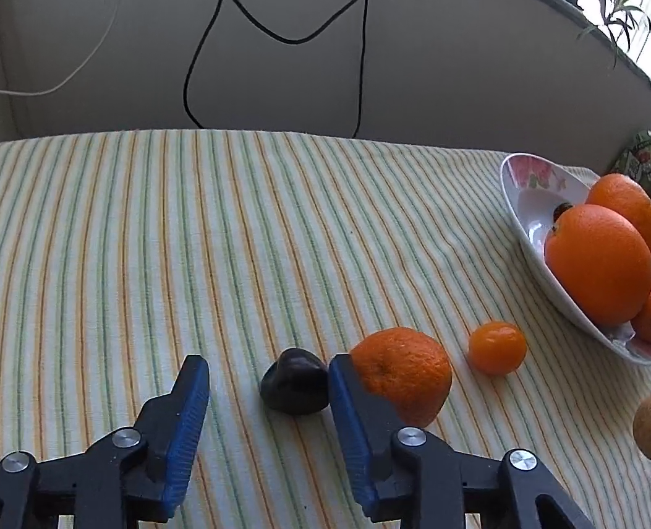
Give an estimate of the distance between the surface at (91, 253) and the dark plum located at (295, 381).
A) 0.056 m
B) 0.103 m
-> B
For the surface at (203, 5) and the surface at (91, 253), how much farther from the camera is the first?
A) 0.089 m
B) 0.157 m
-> B
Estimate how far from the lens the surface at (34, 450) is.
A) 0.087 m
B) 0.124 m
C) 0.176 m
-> A
